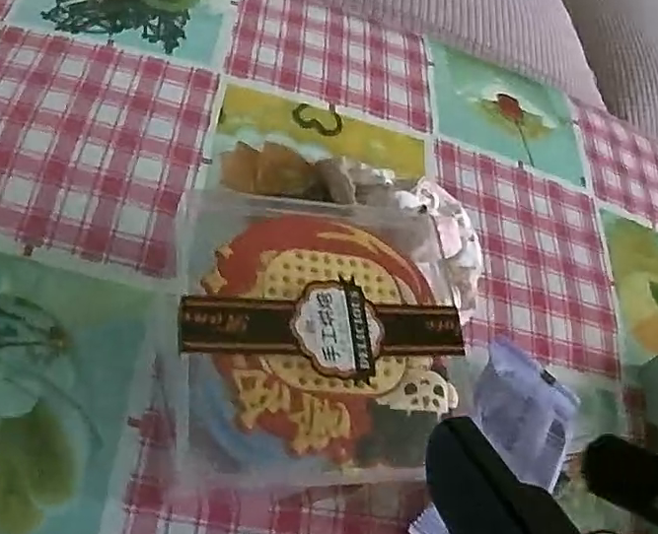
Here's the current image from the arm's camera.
Going straight from the purple pouch @ (528,409) to the spot at pixel (338,292) covers 0.117 metres.
The depth of the spot at pixel (89,46) is 0.282 metres.
Measured from the camera, the purple pouch @ (528,409) is 0.250 metres away.
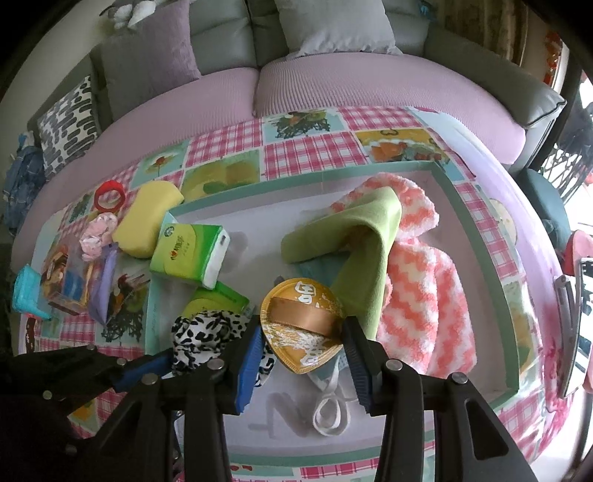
Going straight from the gold powder puff @ (300,326) to the pale blue face mask @ (328,382) covers 0.066 metres.
The depth of the pink-and-white fuzzy towel @ (426,289) is 0.135 metres.
Measured from the camera, the gold powder puff @ (300,326) is 0.112 metres away.
